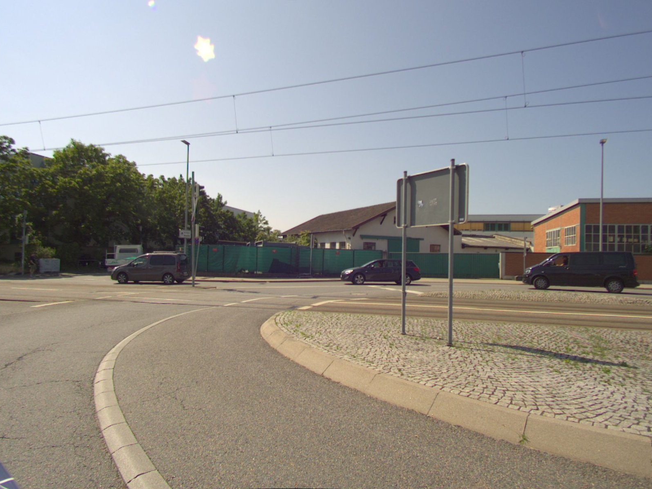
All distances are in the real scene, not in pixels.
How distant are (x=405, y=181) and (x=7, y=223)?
34127 mm

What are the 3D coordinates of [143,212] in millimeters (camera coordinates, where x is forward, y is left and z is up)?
(39763, 18475, 3145)

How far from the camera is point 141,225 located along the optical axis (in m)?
43.8

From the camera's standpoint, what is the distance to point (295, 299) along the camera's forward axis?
15689mm

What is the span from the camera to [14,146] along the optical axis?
103ft

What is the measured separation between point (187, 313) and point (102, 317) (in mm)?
2134

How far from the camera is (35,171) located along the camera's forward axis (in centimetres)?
3299

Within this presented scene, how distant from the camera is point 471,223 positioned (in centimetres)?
602

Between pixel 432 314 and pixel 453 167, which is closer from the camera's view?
pixel 453 167

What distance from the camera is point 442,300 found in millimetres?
16015

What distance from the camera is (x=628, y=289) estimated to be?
1980 centimetres

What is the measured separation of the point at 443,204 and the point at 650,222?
30943mm

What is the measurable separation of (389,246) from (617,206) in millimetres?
18773

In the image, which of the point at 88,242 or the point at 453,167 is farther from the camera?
the point at 88,242

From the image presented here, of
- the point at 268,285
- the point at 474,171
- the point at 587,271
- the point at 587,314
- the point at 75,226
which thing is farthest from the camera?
the point at 75,226

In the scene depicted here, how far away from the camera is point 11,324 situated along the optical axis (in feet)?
28.4

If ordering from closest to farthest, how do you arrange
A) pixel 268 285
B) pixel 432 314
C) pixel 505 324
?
pixel 505 324 → pixel 432 314 → pixel 268 285

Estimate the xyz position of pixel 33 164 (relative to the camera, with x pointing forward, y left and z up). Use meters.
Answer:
(36.22, 27.50, 7.27)

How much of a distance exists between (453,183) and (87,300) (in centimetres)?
1311

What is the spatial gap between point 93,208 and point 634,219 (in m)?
42.6

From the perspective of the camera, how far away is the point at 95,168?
3479cm

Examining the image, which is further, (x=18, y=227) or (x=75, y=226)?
(x=75, y=226)

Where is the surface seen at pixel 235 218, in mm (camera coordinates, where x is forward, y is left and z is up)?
(71744, 16266, 4528)
